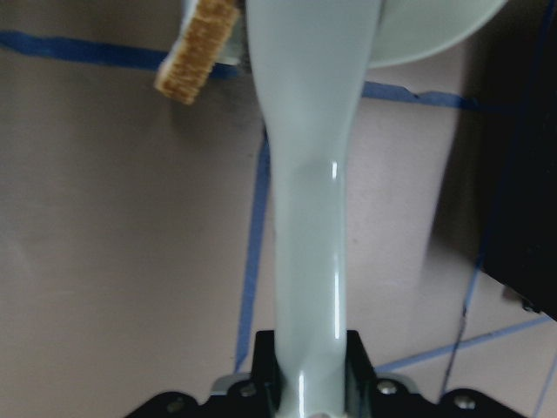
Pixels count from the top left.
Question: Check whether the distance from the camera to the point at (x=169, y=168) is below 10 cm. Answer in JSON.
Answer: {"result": false}

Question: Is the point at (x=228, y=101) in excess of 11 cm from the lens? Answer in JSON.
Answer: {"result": true}

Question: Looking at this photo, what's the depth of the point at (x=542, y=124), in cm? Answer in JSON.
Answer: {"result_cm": 33.1}

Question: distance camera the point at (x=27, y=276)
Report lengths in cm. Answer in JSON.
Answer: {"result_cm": 20.7}

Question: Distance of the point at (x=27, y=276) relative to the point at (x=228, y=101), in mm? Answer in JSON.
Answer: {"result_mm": 139}

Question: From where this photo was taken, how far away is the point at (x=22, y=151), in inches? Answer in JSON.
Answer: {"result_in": 7.5}

